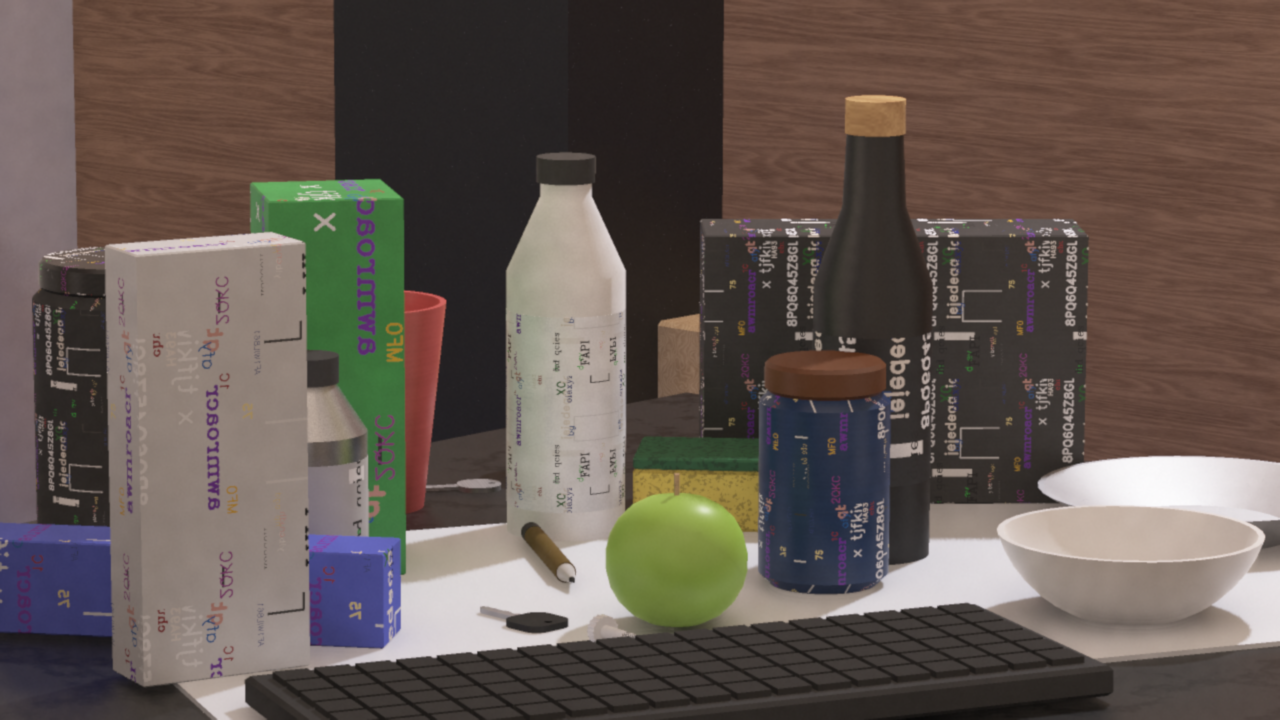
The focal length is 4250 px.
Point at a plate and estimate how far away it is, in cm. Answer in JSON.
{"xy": [1176, 487], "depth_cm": 226.4}
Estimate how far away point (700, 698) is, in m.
1.80
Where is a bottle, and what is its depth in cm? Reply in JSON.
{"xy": [884, 304], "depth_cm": 210.2}
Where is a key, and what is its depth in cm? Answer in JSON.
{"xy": [470, 486], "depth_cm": 231.1}
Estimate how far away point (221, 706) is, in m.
1.85
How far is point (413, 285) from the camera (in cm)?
391.5
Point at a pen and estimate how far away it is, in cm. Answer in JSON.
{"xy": [548, 552], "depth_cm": 211.1}
